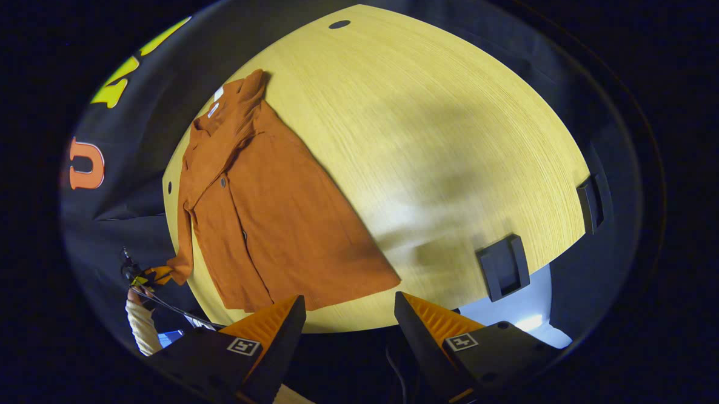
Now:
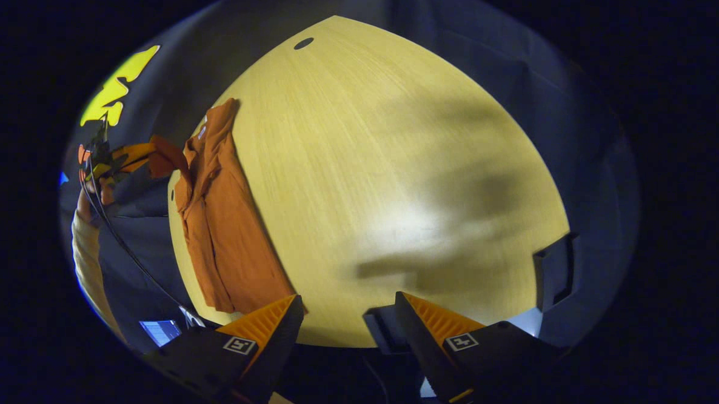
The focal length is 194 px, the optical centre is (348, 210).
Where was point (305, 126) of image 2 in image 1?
[380, 88]
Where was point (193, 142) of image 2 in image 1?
[200, 122]
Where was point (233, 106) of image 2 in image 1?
[264, 75]
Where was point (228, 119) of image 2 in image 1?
[260, 86]
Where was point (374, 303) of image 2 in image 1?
[479, 249]
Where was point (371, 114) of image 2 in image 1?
[449, 84]
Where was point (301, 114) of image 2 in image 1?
[371, 78]
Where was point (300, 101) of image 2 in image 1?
[364, 67]
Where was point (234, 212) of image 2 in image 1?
[283, 179]
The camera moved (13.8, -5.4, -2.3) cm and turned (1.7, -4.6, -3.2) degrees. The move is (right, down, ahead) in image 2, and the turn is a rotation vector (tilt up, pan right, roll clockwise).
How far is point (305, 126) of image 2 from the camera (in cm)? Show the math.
Same point in image 1: (380, 88)
Lens distortion: too large to triangulate
Estimated depth: about 25.2 cm
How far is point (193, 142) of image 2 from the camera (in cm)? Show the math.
Same point in image 1: (200, 122)
Lens distortion: too large to triangulate
Estimated depth: about 46.6 cm
